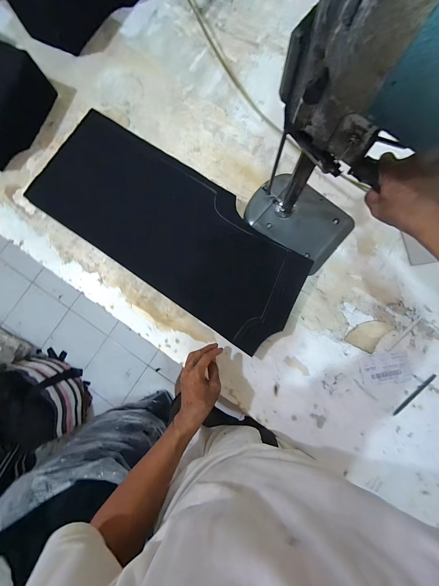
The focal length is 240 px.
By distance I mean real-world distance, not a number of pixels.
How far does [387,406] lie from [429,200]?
47.3 centimetres

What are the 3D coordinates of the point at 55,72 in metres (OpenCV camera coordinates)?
(-0.481, -0.647, 0.720)

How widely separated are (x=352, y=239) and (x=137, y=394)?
1353 millimetres

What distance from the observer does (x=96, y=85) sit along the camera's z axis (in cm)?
71.3

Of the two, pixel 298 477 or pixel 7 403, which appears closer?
pixel 298 477

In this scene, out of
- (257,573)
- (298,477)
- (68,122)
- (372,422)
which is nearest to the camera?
(257,573)

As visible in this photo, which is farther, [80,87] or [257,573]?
[80,87]

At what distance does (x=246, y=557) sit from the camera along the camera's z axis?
0.724ft

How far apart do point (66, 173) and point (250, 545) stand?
80.7 cm

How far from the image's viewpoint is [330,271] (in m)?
0.60

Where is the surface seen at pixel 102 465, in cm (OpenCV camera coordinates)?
(-38.9, 57.3, 78.9)

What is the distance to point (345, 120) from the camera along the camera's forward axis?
0.30m

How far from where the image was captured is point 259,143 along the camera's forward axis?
2.161 ft

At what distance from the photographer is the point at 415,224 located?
0.31 metres

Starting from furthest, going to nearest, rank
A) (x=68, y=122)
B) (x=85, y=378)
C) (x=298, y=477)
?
(x=85, y=378) → (x=68, y=122) → (x=298, y=477)

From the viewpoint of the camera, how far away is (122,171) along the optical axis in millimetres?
610

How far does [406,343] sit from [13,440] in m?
1.74

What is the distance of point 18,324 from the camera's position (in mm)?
1401

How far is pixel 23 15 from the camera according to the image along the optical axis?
69.7 centimetres

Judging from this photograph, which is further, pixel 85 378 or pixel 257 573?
pixel 85 378

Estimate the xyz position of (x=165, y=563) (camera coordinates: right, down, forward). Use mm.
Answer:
(-51, 258, 224)

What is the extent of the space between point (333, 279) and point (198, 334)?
0.37 meters

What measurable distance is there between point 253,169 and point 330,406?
632 mm
